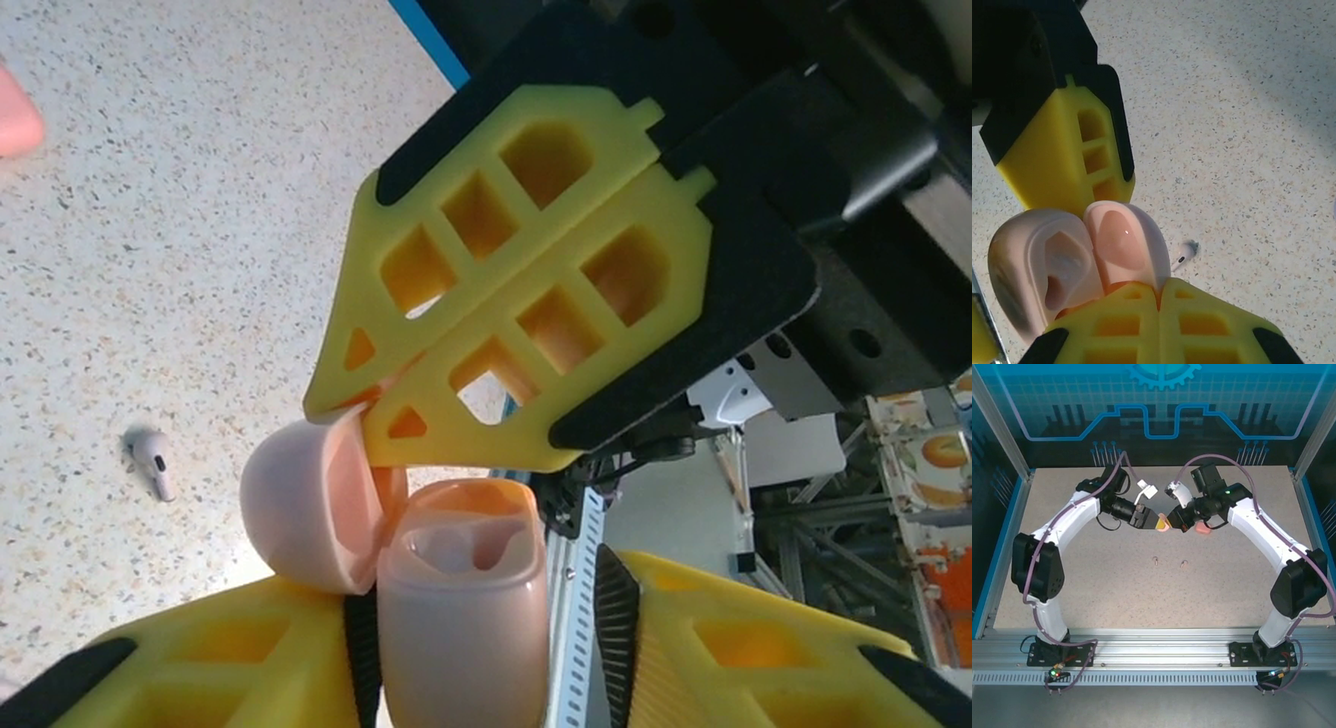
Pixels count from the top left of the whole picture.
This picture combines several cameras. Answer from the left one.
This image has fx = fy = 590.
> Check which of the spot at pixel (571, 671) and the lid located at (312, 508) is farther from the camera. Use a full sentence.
Between the spot at pixel (571, 671) and the lid located at (312, 508), the object deeper in the scene is the spot at pixel (571, 671).
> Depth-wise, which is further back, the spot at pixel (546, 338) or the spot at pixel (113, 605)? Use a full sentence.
From the camera's viewpoint, the farther of the spot at pixel (546, 338) and the spot at pixel (113, 605) is the spot at pixel (113, 605).
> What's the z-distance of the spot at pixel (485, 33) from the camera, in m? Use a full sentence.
The z-distance from the camera to the spot at pixel (485, 33) is 0.614m.
